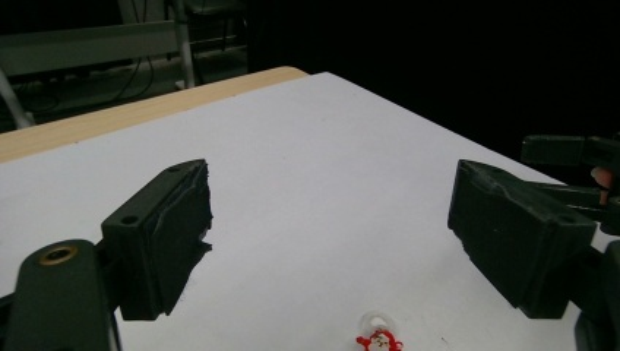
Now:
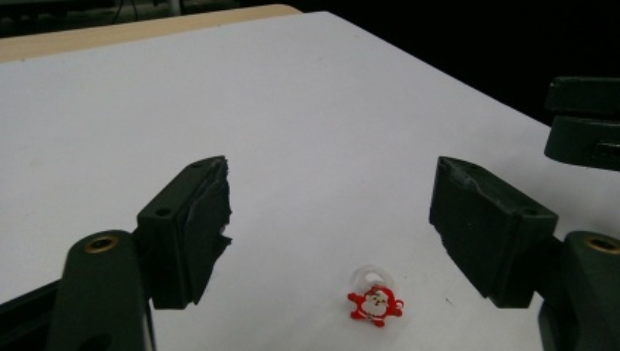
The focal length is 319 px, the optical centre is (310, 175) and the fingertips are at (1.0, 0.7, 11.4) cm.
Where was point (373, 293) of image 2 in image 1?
[377, 336]
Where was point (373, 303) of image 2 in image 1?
[377, 345]
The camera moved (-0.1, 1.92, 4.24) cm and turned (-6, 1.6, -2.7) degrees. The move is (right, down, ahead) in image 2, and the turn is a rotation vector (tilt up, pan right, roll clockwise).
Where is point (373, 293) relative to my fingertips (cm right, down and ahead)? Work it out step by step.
Match in image 1: (377, 336)
Lens distortion: small
Corrected for the turn = (377, 336) rotated by (6, -1.6, 2.7) degrees = (358, 298)
Parallax in x = 358 - 373 = -15 px
Pixels from centre = 358 - 310 = 48 px
Depth = (focal length * move right - pixels from centre * move ahead) / parallax = (319 * (-0.1) - 48 * 4.24) / (-15) = (-31.9 - 203.52) / (-15) = -235.42 / (-15) = 15.7 cm
Right of the camera = (x - centre x) * depth / focal length = (373 - 310) * 15.7 / 319 = 3.1 cm
Down from the camera = (y - centre y) * depth / focal length = (293 - 175) * 15.7 / 319 = 5.8 cm
Offset = (right, down, depth) - fingertips = (3.1, 5.8, 15.7) - (1.0, 0.7, 11.4) = (2.1, 5.1, 4.3) cm
Would the fingertips close on that exact spot? no
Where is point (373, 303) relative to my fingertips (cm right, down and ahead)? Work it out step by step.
Match in image 1: (377, 345)
Lens distortion: small
Corrected for the turn = (377, 345) rotated by (6, -1.6, 2.7) degrees = (358, 306)
Parallax in x = 358 - 373 = -15 px
Pixels from centre = 358 - 310 = 48 px
Depth = (focal length * move right - pixels from centre * move ahead) / parallax = (319 * (-0.1) - 48 * 4.24) / (-15) = (-31.9 - 203.52) / (-15) = -235.42 / (-15) = 15.7 cm
Right of the camera = (x - centre x) * depth / focal length = (373 - 310) * 15.7 / 319 = 3.1 cm
Down from the camera = (y - centre y) * depth / focal length = (303 - 175) * 15.7 / 319 = 6.3 cm
Offset = (right, down, depth) - fingertips = (3.1, 6.3, 15.7) - (1.0, 0.7, 11.4) = (2.1, 5.6, 4.3) cm
Would the fingertips close on that exact spot? no
